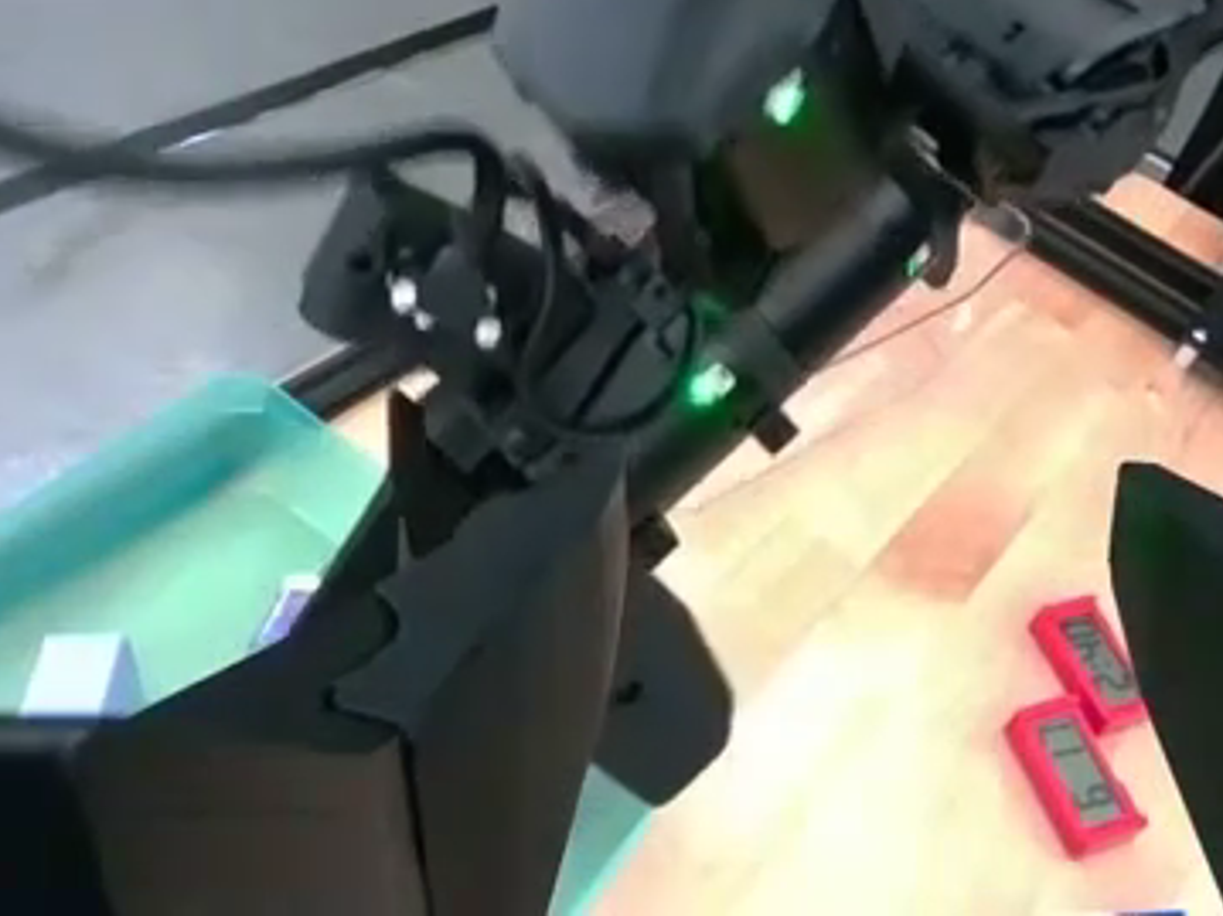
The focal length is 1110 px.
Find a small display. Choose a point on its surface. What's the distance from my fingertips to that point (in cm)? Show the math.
Where the fingertips would meet: pixel (865, 508), depth ≈ 11.0 cm
Small display: pixel (1074, 638), depth ≈ 53.5 cm
Ahead = object depth - fingertip depth = 53.5 - 11.0 = 42.5 cm
Right of the fingertips ≈ 14.1 cm
Down from the fingertips ≈ 13.8 cm
Total distance = sqrt(ahead^2 + right^2 + down^2) = sqrt(42.5^2 + 14.1^2 + 13.8^2) = 46.9 cm
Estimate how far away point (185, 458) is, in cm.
47.0
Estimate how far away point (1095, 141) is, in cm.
26.7
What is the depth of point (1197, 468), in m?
0.660
